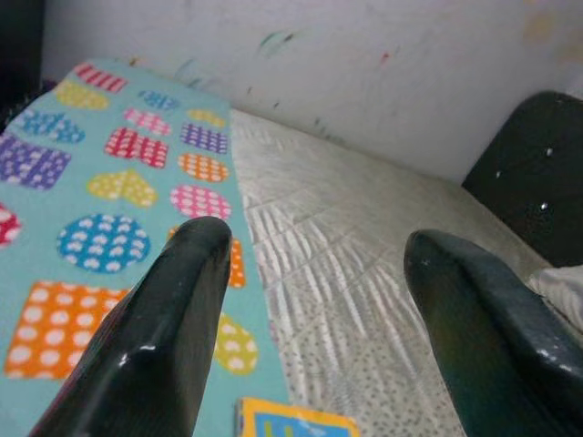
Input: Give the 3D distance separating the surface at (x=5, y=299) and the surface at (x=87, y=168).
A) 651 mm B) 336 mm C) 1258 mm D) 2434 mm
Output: B) 336 mm
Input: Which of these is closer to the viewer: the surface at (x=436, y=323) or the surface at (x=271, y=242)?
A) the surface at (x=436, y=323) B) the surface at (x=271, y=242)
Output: A) the surface at (x=436, y=323)
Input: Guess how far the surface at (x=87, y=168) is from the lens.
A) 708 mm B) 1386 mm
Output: A) 708 mm
